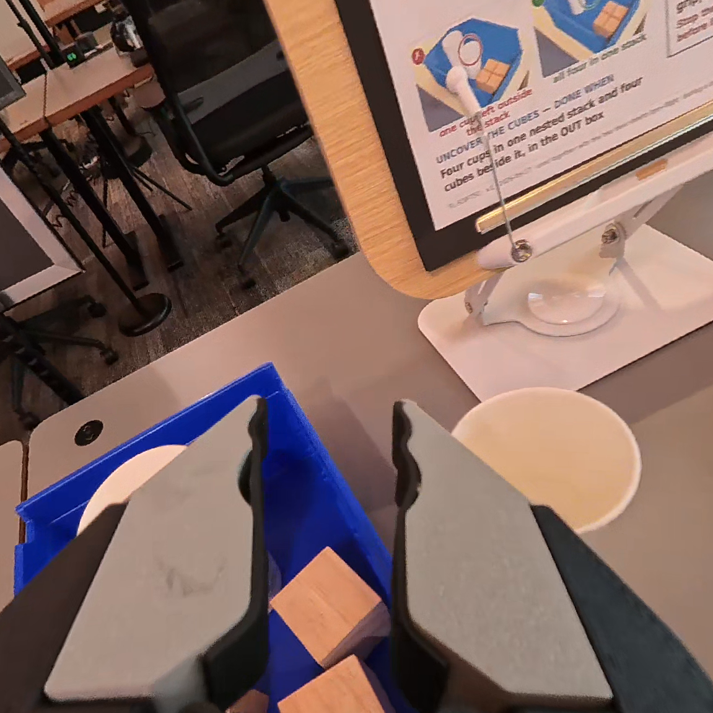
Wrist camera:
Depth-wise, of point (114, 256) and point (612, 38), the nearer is point (612, 38).
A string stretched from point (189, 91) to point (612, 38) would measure 5.5 ft.
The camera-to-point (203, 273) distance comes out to 7.4 ft.
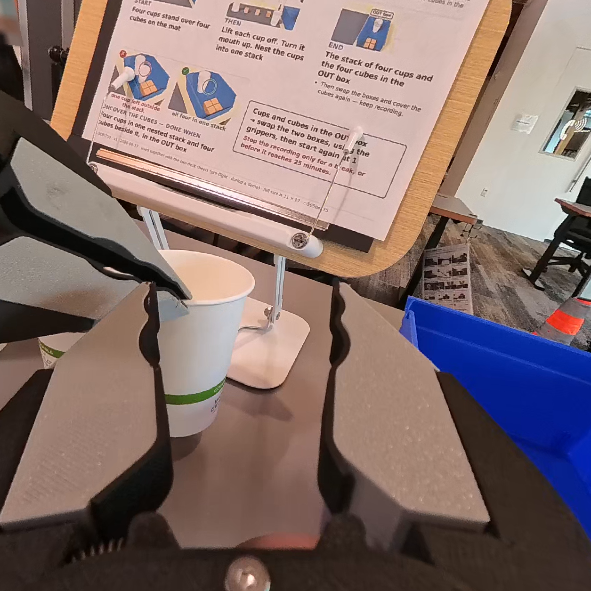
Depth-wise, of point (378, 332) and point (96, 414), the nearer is point (96, 414).
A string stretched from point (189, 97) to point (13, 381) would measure 0.9 ft.
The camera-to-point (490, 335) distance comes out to 1.2 ft.
